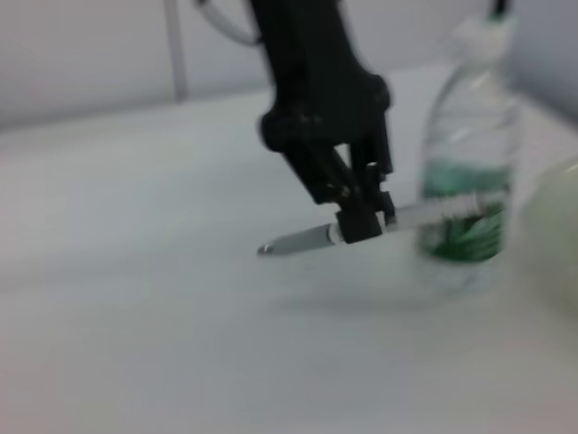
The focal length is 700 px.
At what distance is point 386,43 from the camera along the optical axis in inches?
35.68

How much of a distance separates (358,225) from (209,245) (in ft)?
0.597

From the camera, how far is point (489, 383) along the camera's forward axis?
425mm

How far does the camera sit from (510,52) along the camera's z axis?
0.902 metres

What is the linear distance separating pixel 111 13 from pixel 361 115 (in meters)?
0.499

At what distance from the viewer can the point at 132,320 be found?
0.498 metres

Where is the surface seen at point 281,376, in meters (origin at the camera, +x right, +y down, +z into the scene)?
(-0.005, 0.101, 0.439)

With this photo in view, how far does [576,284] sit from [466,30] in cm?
20.2

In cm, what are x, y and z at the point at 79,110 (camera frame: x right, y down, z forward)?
(-25.0, -12.6, 83.6)

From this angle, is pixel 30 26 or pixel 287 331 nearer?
pixel 287 331

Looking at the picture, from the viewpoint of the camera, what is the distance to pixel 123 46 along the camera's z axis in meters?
0.817

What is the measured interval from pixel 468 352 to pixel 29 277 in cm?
34.0

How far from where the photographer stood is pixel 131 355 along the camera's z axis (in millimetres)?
465

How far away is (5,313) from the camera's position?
514mm

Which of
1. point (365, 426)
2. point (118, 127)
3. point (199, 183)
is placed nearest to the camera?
point (365, 426)

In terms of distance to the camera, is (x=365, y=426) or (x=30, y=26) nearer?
(x=365, y=426)

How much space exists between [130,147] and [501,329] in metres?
0.451

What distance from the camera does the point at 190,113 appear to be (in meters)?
0.833

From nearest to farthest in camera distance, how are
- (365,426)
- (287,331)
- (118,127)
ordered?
(365,426)
(287,331)
(118,127)

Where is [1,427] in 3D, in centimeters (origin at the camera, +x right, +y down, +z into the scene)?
(-17.2, 12.6, 41.6)

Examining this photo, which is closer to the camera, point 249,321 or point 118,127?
point 249,321

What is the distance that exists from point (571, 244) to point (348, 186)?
206 millimetres

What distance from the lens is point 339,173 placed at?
0.404 metres
